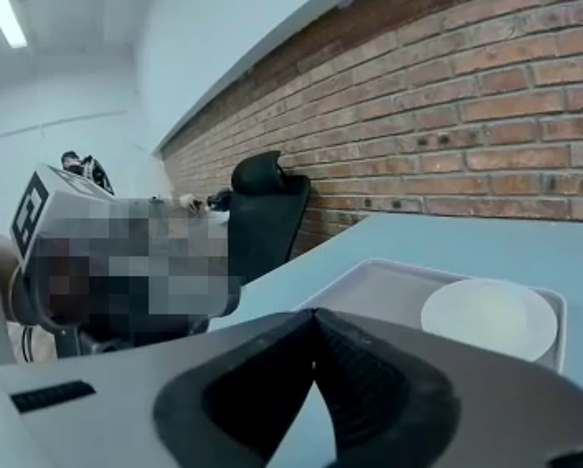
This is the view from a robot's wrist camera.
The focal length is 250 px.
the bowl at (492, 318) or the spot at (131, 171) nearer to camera It looks like the bowl at (492, 318) is nearer.
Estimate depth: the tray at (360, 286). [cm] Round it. 39 cm.
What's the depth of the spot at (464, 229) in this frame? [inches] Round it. Roughly 20 in from the viewpoint.
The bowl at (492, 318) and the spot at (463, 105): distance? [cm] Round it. It comes to 49 cm.
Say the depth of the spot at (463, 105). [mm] 458 mm or so.
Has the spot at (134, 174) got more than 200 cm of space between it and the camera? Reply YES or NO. YES
